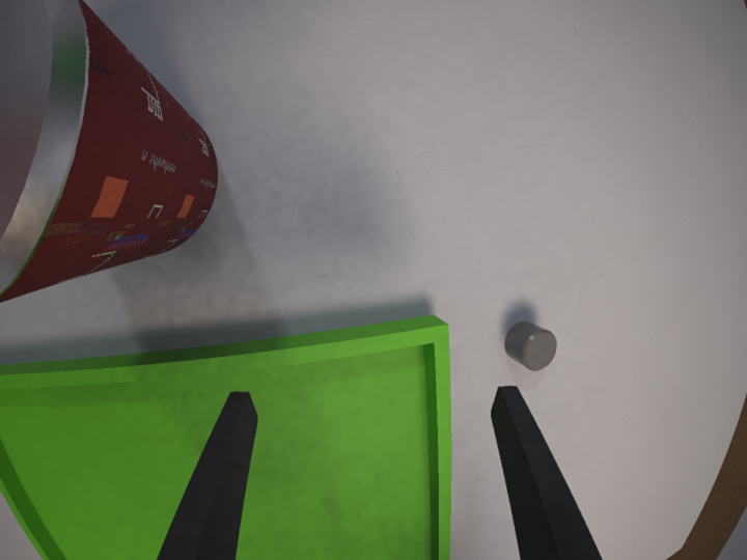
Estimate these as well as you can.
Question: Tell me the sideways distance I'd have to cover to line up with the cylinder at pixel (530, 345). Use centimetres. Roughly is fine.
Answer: right 8

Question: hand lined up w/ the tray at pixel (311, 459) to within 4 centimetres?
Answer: No.

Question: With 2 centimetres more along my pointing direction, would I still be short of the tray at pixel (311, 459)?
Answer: Yes.

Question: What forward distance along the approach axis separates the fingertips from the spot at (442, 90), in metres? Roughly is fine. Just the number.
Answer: 0.12

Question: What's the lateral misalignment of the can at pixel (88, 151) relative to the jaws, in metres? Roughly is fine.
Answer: left 0.04

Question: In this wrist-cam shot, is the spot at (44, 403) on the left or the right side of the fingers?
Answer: left

